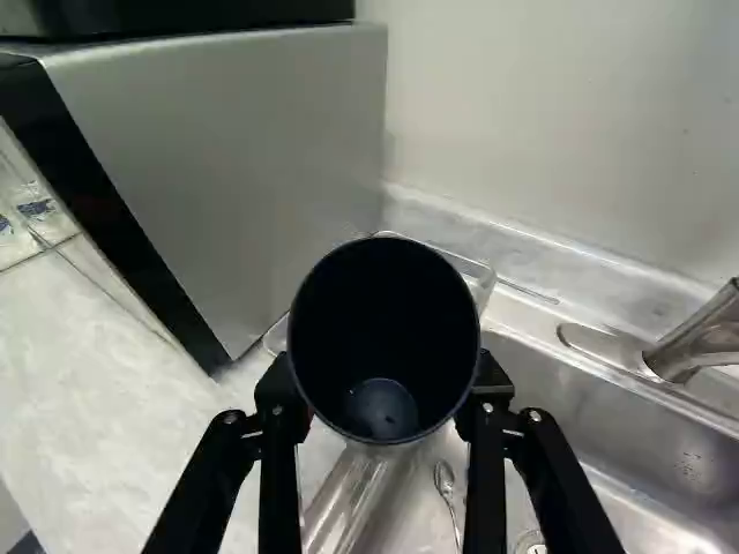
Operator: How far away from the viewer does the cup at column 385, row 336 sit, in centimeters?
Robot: Approx. 18.2 cm.
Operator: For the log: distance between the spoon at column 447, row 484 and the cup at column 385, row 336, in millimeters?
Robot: Approx. 402 mm.
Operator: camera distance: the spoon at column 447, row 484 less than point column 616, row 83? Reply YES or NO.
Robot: NO.
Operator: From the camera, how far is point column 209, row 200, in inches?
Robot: Approx. 8.9 in.
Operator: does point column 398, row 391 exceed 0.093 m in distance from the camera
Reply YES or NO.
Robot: YES.
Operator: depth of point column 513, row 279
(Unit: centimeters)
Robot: Approx. 48.6 cm.
